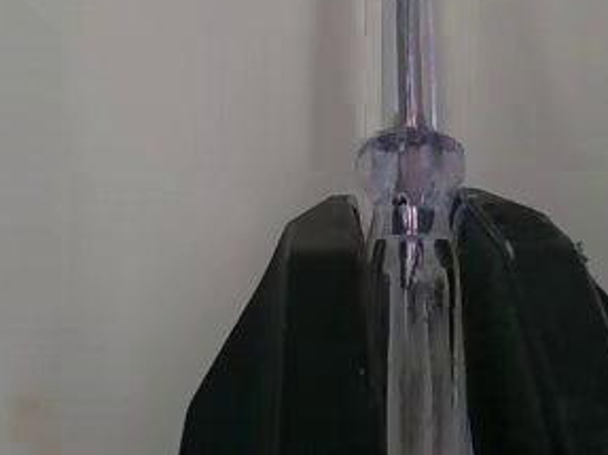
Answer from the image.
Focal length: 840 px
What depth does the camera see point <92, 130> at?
Approximately 0.122 m.
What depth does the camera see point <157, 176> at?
Approximately 0.120 m.
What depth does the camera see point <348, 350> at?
Approximately 0.069 m.
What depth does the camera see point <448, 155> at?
Approximately 0.100 m.
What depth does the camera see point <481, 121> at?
Approximately 0.117 m.
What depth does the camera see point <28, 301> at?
Approximately 0.117 m.
